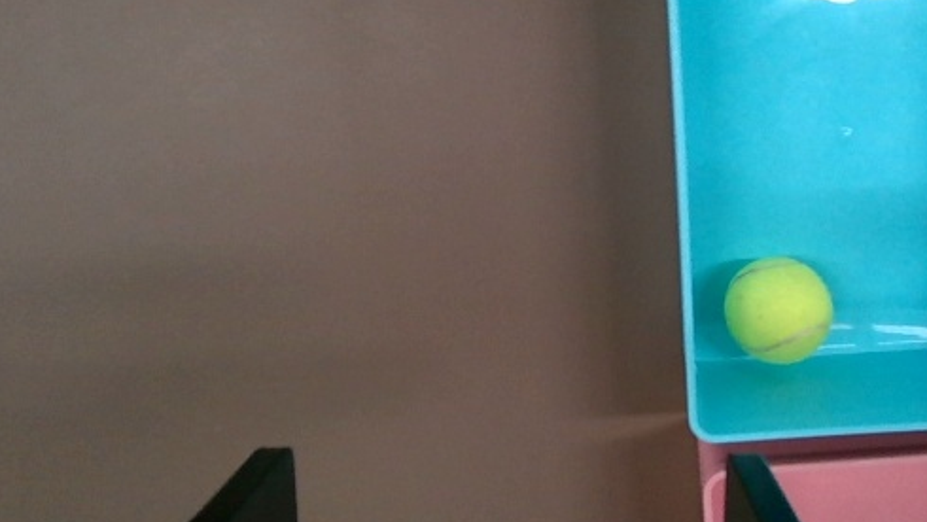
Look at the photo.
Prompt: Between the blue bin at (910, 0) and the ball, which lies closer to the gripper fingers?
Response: the ball

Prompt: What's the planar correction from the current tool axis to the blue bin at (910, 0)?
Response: right by 23.6 cm, then up by 15.4 cm

